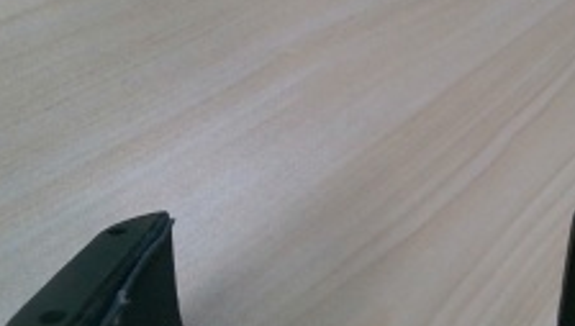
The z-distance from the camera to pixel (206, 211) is 0.138 meters.
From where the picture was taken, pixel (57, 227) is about 0.126 meters away.
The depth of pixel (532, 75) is 0.200 meters.
